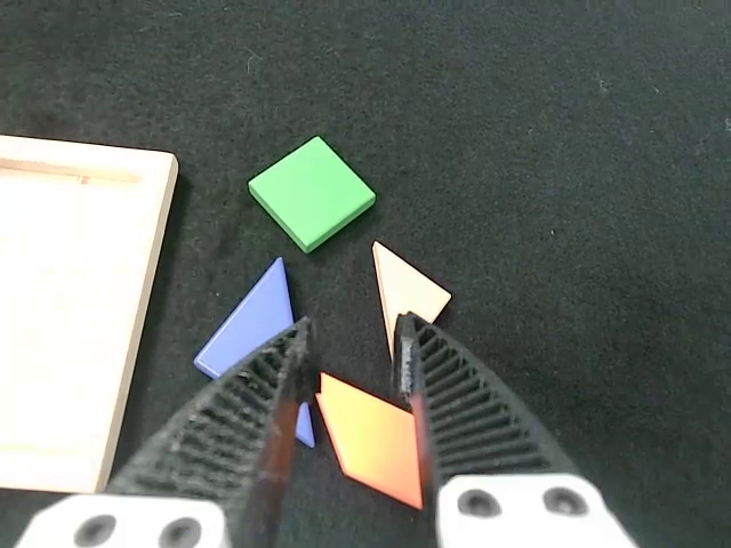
Q1. Please give distance of the point at (380, 349) from the point at (138, 444). Give it in cm. Return JSON.
A1. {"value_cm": 8.5}

Q2. Please tell me the depth of the point at (380, 349) as seen from the camera. Give it in cm. Return JSON.
A2. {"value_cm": 18.7}

Q3. Kindly provide the distance between the point at (447, 260) and the point at (554, 521). Give it in cm. Return JSON.
A3. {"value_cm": 13.5}

Q4. So is the point at (554, 521) further from the camera than 3.1cm, would you say? Return JSON.
A4. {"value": true}

Q5. Estimate, in the real 3D scene, the distance from the point at (168, 117) to the point at (146, 191). Give it in cm. Return JSON.
A5. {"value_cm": 3.9}

Q6. Who is nearer to the camera, the point at (168, 117) or the point at (138, 444)? Return JSON.
A6. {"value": "point at (138, 444)"}

Q7. Less than 8cm from the camera: is that where the point at (146, 191) is? Return JSON.
A7. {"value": false}

Q8. the depth at the point at (447, 260), in cm? Return JSON.
A8. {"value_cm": 20.3}

